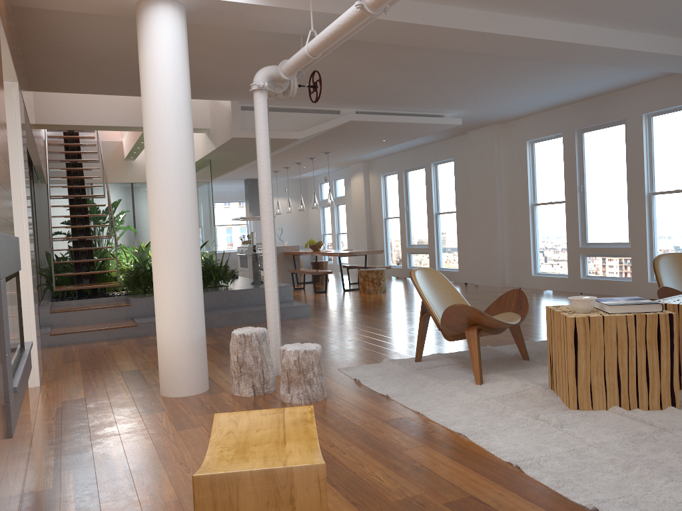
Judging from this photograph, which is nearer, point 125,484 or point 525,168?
point 125,484

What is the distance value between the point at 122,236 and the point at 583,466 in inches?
427

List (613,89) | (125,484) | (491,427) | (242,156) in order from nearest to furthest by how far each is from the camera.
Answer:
(125,484) < (491,427) < (613,89) < (242,156)

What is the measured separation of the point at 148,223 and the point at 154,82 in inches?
339

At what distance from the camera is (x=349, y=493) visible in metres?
2.34

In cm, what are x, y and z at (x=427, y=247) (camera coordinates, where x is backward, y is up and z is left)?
(-1200, 16, -177)

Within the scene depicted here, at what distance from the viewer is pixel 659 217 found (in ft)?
24.3

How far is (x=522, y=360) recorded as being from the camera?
174 inches

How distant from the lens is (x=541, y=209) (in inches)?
362

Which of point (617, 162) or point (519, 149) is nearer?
point (617, 162)

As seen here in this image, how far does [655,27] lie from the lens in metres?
5.51

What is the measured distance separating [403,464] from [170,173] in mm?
2390

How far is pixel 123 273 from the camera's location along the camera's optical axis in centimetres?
775

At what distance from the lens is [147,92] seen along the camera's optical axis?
3.88 metres

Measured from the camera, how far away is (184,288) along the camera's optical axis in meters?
3.92

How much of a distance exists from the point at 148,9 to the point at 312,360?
8.20 ft

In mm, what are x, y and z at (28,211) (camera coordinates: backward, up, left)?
(-4499, 332, 2382)

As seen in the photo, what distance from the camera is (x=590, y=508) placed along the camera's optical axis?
2.10 m

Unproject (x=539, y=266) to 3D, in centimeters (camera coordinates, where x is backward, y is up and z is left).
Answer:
(-932, -17, -313)

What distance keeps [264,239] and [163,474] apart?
2061 millimetres

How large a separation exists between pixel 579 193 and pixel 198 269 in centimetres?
631

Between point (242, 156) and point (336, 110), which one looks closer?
point (336, 110)

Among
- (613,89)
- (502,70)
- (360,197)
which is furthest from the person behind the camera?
(360,197)
